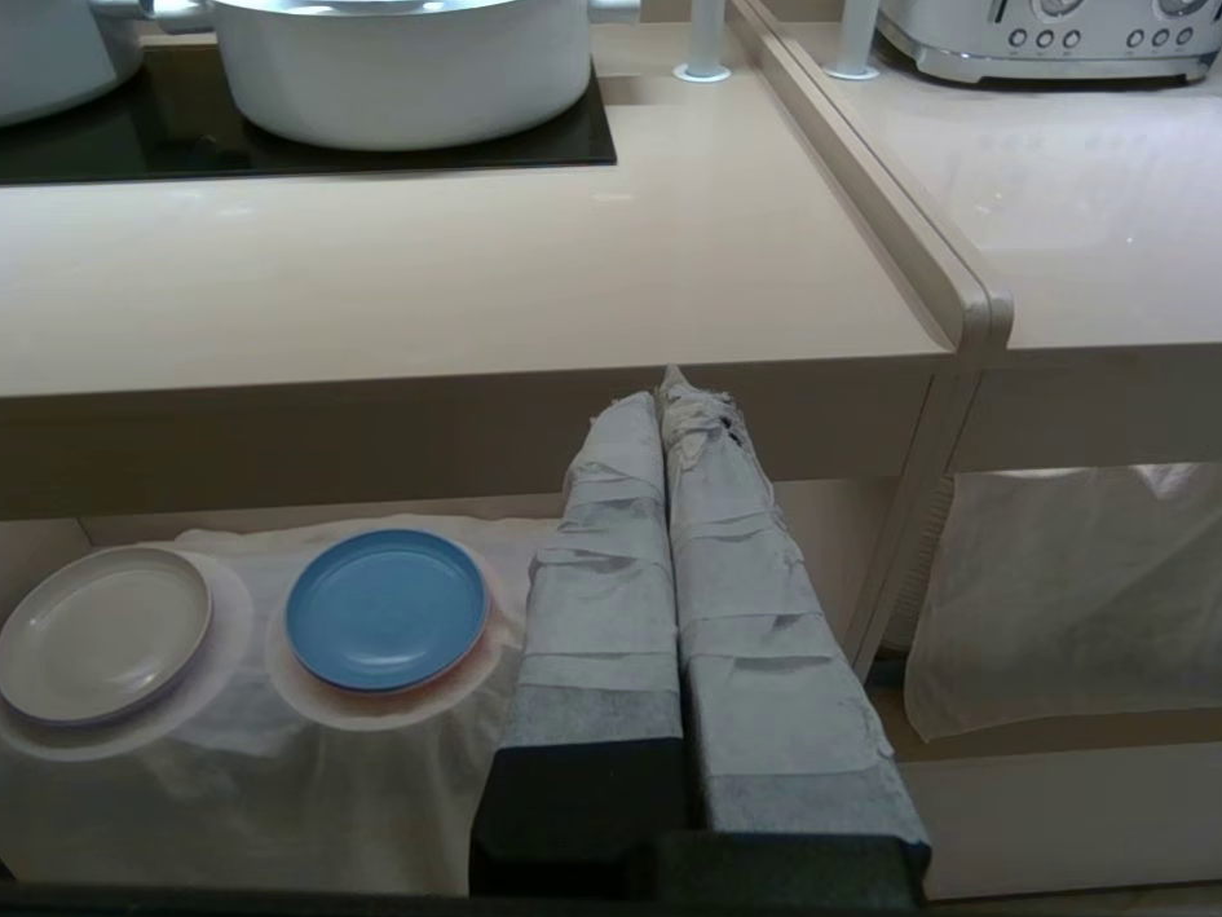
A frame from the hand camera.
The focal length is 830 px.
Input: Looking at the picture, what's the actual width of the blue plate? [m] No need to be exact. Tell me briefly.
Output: Roughly 0.20 m.
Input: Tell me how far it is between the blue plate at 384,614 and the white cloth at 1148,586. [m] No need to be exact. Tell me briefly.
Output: About 0.76 m, straight-line.
